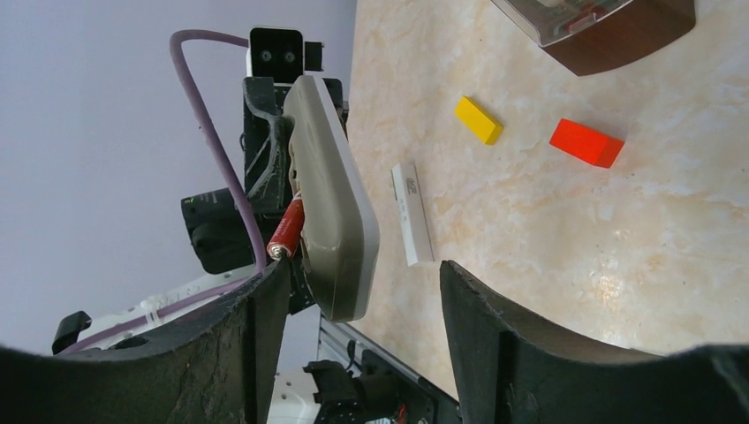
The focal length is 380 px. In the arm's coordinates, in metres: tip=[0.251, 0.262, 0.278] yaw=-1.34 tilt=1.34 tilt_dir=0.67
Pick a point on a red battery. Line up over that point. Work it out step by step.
Red battery: at (286, 228)
Going straight down, the gripper lands at: (364, 267)
Error right in the image ≈ -0.011 m
Error up in the image ≈ 0.014 m
Image right, in the arm's axes = (cos(yaw), sin(yaw)) = (cos(-1.34), sin(-1.34)) = (0.229, -0.973)
Image up, in the arm's axes = (-sin(yaw), cos(yaw)) = (0.973, 0.229)
Move = error right · image right + error up · image up = -0.011 · (0.229, -0.973) + 0.014 · (0.973, 0.229) = (0.011, 0.014) m
Target = tip + move = (0.251, 0.262) + (0.011, 0.014) = (0.262, 0.276) m
Length of the move = √(0.011² + 0.014²) = 0.018 m
Lined up before moving (within 0.02 m)? 0.018 < 0.02, so yes
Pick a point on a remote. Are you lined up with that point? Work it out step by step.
Remote: at (330, 203)
Going straight down, the gripper lands at: (364, 267)
Error right in the image ≈ 0.020 m, ignoring height (the point only appears left of the landing spot because of the viewpoint)
Error up in the image ≈ 0.018 m
Image right, in the arm's axes = (cos(yaw), sin(yaw)) = (cos(-1.34), sin(-1.34)) = (0.229, -0.973)
Image up, in the arm's axes = (-sin(yaw), cos(yaw)) = (0.973, 0.229)
Move = error right · image right + error up · image up = 0.020 · (0.229, -0.973) + 0.018 · (0.973, 0.229) = (0.022, -0.015) m
Target = tip + move = (0.251, 0.262) + (0.022, -0.015) = (0.273, 0.247) m
Length of the move = √(0.022² + (-0.015)²) = 0.027 m
Lined up (within 0.02 m)? 0.027 ≥ 0.02, so no
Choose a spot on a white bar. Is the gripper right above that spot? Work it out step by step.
White bar: at (412, 213)
Going straight down, the gripper lands at: (364, 267)
Error right in the image ≈ -0.302 m, ignoring height (the point only appears right of the landing spot because of the viewpoint)
Error up in the image ≈ 0.103 m
Image right, in the arm's axes = (cos(yaw), sin(yaw)) = (cos(-1.34), sin(-1.34)) = (0.229, -0.973)
Image up, in the arm's axes = (-sin(yaw), cos(yaw)) = (0.973, 0.229)
Move = error right · image right + error up · image up = -0.302 · (0.229, -0.973) + 0.103 · (0.973, 0.229) = (0.031, 0.317) m
Target = tip + move = (0.251, 0.262) + (0.031, 0.317) = (0.282, 0.579) m
Length of the move = √(0.031² + 0.317²) = 0.319 m
Lined up (within 0.02 m)? 0.319 ≥ 0.02, so no
